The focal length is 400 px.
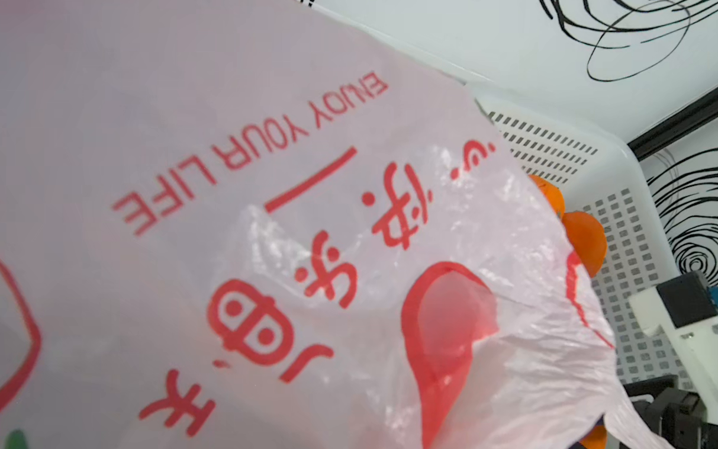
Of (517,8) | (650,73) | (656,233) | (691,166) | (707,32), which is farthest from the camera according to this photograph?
(691,166)

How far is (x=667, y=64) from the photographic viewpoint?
0.562 m

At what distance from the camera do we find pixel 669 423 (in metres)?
0.231

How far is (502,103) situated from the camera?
35.7 cm

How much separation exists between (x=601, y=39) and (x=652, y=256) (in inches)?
10.73

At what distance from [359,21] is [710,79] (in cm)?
53.8

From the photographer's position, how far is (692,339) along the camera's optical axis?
24.6cm

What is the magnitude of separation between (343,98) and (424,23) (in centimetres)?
38.8

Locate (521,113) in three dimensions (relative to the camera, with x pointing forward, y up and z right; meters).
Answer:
(0.371, 0.093, 0.150)

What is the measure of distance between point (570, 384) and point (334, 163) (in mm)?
90

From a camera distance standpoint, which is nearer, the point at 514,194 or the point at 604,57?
the point at 514,194

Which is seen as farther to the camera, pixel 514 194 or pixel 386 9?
pixel 386 9

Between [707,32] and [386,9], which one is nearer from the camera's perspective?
[386,9]

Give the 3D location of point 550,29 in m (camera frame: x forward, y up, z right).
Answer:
(0.495, 0.215, 0.231)

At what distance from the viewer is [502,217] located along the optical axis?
0.130 m

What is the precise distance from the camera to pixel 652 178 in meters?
0.695

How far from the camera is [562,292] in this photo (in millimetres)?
120

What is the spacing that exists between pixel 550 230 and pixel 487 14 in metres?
0.414

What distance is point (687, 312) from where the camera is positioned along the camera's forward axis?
25.1 cm

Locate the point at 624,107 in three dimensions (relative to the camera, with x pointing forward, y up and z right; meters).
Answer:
(0.630, 0.169, 0.420)

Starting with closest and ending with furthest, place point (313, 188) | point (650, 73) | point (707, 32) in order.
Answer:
point (313, 188) → point (707, 32) → point (650, 73)

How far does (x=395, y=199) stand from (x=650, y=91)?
0.669m

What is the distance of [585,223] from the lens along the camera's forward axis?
407 millimetres
